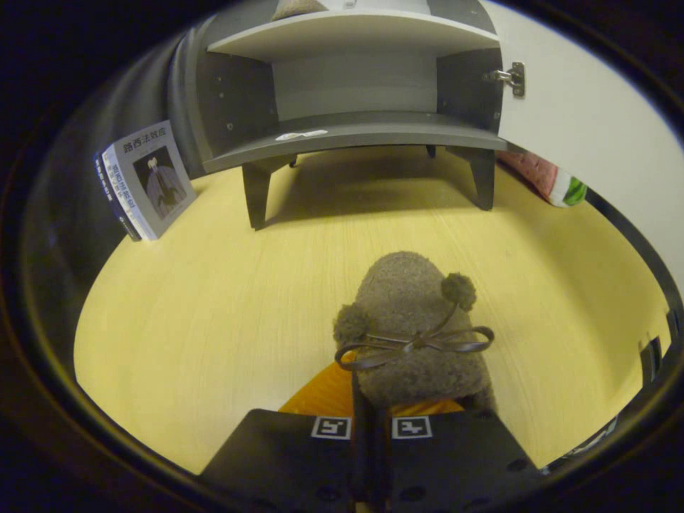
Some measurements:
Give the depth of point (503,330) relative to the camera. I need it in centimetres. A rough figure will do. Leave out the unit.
16
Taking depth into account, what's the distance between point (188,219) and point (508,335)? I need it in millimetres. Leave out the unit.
515
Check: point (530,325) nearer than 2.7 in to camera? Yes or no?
no
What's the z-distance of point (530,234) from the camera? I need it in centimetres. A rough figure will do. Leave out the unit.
24
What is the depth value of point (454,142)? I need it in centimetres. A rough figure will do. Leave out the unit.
20
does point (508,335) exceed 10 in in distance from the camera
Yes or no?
no
